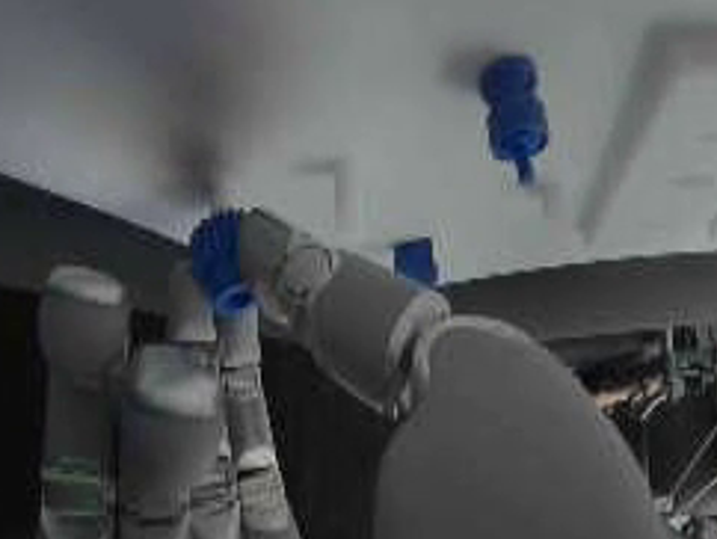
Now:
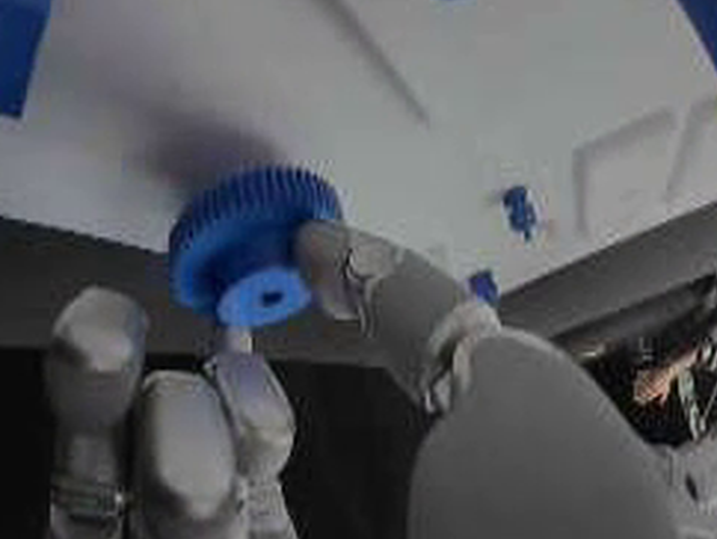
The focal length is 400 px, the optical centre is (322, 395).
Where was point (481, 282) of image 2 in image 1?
[414, 259]
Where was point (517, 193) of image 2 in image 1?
[516, 74]
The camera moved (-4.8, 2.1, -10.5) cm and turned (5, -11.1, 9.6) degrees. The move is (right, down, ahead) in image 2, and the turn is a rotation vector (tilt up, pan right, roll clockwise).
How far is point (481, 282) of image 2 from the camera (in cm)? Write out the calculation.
Match in image 1: (414, 259)
Lens distortion: too large to triangulate
Depth: about 26.8 cm
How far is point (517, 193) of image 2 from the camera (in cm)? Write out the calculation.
Match in image 1: (516, 74)
Lens distortion: too large to triangulate
Depth: about 17.1 cm
